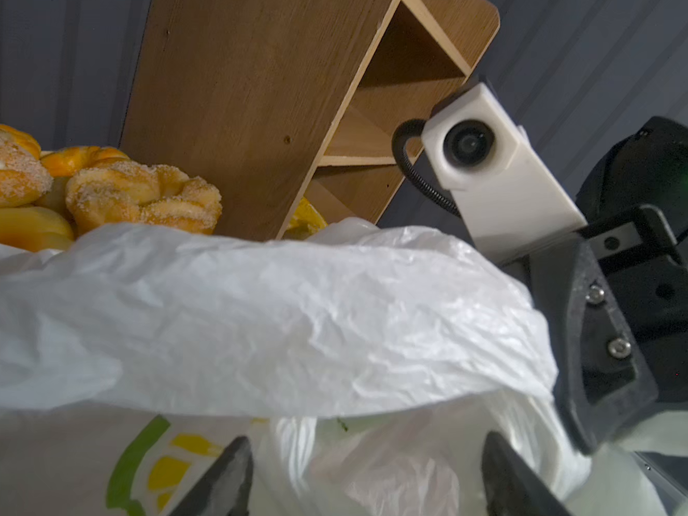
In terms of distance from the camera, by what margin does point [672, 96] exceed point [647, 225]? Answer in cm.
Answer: 32.6 cm
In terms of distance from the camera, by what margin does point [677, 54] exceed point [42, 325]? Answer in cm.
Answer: 37.3 cm
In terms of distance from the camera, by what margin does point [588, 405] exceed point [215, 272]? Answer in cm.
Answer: 2.2 cm
